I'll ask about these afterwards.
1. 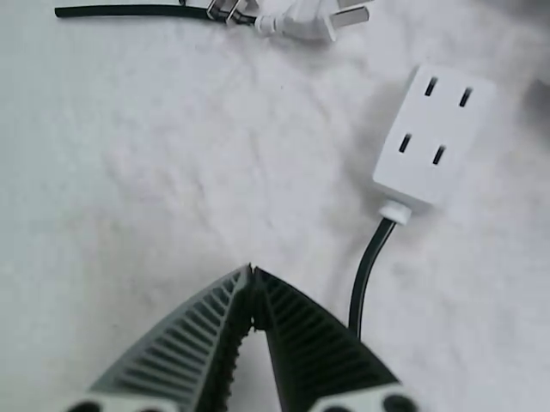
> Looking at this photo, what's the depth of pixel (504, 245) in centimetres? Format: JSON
{"answer_cm": 13.0}
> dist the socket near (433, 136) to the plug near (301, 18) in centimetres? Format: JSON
{"answer_cm": 6.7}
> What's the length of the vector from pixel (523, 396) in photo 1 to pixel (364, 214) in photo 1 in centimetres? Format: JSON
{"answer_cm": 7.6}
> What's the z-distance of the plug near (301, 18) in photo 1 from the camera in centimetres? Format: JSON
{"answer_cm": 14.8}
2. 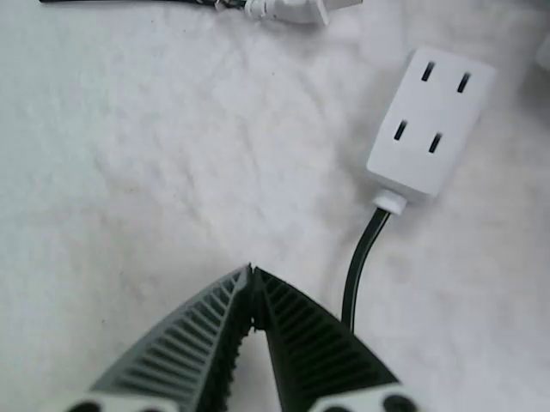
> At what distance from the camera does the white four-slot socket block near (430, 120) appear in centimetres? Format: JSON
{"answer_cm": 12.0}
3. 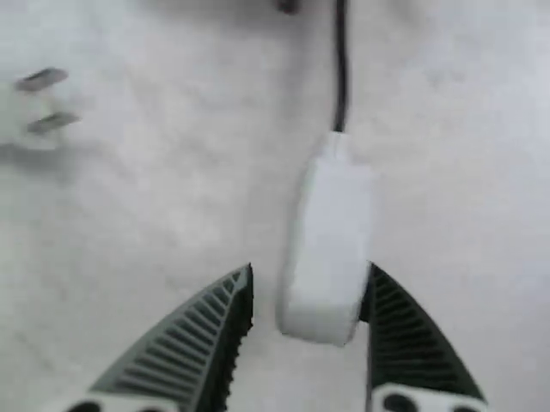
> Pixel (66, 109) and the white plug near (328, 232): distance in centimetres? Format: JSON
{"answer_cm": 8.5}
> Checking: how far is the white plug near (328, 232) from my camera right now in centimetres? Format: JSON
{"answer_cm": 10.5}
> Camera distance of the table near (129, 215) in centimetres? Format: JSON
{"answer_cm": 12.9}
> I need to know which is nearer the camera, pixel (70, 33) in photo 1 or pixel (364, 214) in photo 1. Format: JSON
{"answer": "pixel (364, 214) in photo 1"}
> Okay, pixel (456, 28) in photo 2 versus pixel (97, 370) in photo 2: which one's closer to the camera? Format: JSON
{"answer": "pixel (456, 28) in photo 2"}
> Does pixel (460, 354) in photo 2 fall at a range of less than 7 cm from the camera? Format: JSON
{"answer": false}
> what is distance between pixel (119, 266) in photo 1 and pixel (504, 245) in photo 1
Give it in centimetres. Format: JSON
{"answer_cm": 15.0}
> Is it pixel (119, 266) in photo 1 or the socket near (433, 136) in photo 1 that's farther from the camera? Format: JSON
{"answer": "pixel (119, 266) in photo 1"}
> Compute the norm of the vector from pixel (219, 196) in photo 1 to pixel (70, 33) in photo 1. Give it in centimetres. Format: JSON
{"answer_cm": 11.9}
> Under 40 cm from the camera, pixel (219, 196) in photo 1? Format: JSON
{"answer": true}
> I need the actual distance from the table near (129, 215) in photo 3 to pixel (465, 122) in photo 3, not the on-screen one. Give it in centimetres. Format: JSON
{"answer_cm": 10.7}
